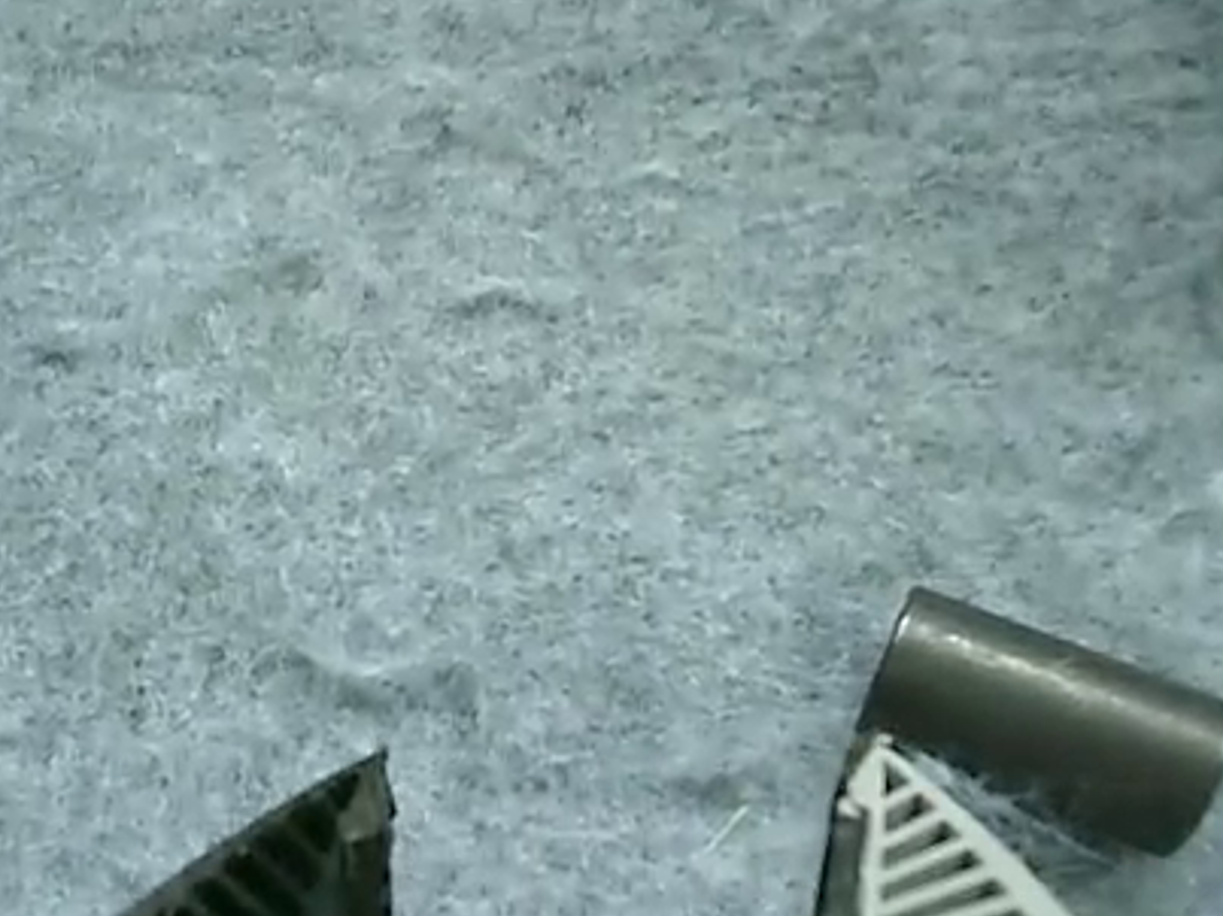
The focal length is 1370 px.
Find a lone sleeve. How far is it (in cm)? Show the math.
Location: (1051, 720)
Opposite edges: (1021, 802), (1080, 645)
Span in pixels = √((1080 − 1021)² + (802 − 645)²) = 168 px
Physical span ≈ 1.8 cm
Distance from the camera = focal length × physical span / span in pixels = 1370 × 1.8 / 168 = 14.7 cm
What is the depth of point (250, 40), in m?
0.204
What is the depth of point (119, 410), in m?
0.192
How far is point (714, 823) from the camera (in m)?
0.160
